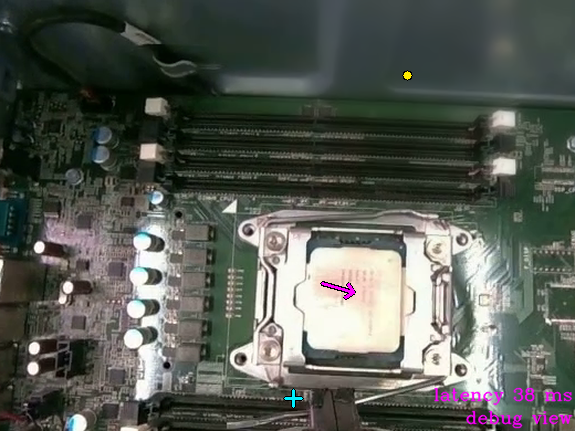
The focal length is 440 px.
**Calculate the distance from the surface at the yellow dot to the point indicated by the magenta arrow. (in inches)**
Around 4 inches, point to point.

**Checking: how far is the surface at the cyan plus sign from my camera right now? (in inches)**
The depth is 7 inches.

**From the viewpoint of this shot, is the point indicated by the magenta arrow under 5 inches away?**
Nope.

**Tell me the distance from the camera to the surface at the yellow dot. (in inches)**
Maybe 7 inches.

